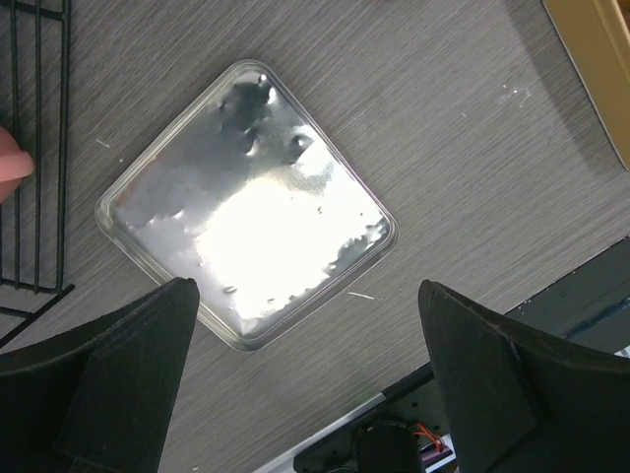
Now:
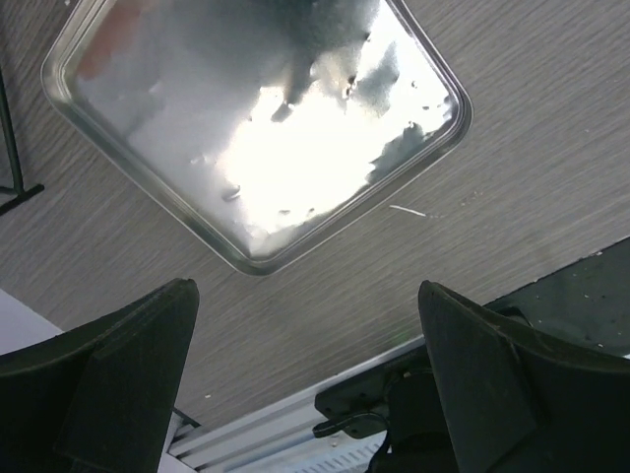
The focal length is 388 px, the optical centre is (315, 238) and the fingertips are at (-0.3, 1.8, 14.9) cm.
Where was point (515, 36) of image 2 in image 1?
[420, 183]
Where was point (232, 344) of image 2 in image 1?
[222, 414]
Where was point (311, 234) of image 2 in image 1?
[291, 315]
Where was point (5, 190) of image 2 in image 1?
[47, 290]
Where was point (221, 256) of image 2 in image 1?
[219, 336]
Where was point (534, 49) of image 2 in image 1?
[432, 191]
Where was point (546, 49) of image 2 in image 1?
[440, 191]
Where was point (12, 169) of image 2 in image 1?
[57, 274]
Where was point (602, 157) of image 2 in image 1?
[486, 254]
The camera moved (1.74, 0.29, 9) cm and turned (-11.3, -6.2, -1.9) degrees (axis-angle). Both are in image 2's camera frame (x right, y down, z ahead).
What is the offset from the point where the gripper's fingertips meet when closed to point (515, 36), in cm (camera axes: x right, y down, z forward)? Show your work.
Match in image 1: (420, 183)
Lens distortion: small
Without the rotation = (420, 183) rotated by (11.3, 6.2, 1.9) degrees = (477, 102)
Disparity in y = 102 - 36 = 66 px
Pixels from centre = 102 - 238 = -136 px
Depth = (focal length * move down - pixels from centre * move ahead) / disparity = (388 * 0.29 - (-136) * 9) / 66 = (112.52 - (-1224)) / 66 = 1336.52 / 66 = 20.3 cm
Right of the camera: about 10.7 cm
Down from the camera: about -10.8 cm
Offset = (right, down, depth) - fingertips = (10.7, -10.8, 20.3) - (-0.3, 1.8, 14.9) = (11.0, -12.6, 5.4) cm
If I closed now, would that point be between the fingertips? no
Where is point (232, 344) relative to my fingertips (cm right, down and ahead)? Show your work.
Match in image 1: (222, 414)
Lens distortion: small
Without the rotation = (222, 414) rotated by (11.3, 6.2, 1.9) degrees = (266, 324)
Disparity in x = 266 - 232 = 34 px
Pixels from centre = 266 - 315 = -49 px
Depth = (focal length * move right - pixels from centre * move ahead) / disparity = (388 * 1.74 - (-49) * 9) / 34 = (675.12 - (-441)) / 34 = 1116.12 / 34 = 32.8 cm
Right of the camera = (x - centre x) * depth / focal length = (232 - 315) * 32.8 / 388 = -7.0 cm
Down from the camera = (y - centre y) * depth / focal length = (344 - 238) * 32.8 / 388 = 9.0 cm
Offset = (right, down, depth) - fingertips = (-7.0, 9.0, 32.8) - (-0.3, 1.8, 14.9) = (-6.7, 7.2, 17.9) cm
If I closed now, would that point be between the fingertips? no
